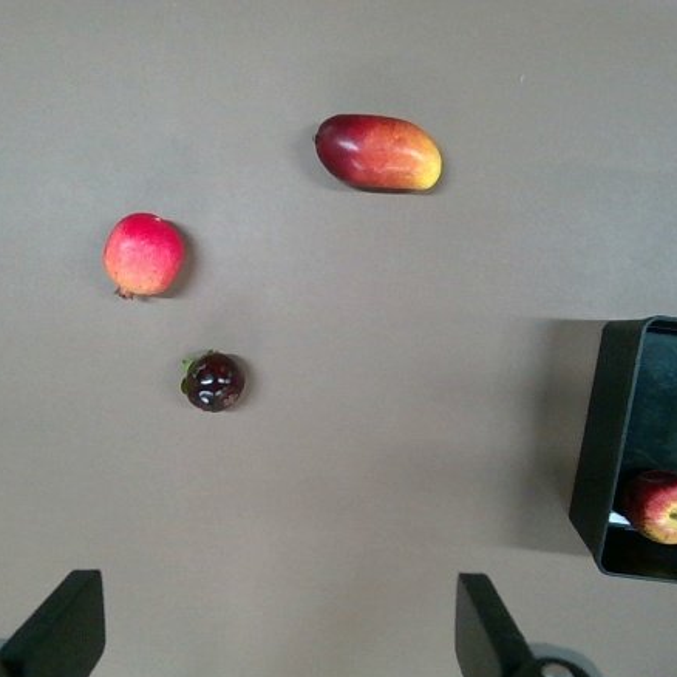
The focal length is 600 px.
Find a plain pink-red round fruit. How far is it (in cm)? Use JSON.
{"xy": [146, 251], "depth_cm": 56.3}
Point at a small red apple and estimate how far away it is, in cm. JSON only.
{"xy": [668, 509], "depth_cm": 57.6}
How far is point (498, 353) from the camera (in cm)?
62.6
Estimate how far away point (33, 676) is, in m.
0.12
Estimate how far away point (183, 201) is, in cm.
61.8
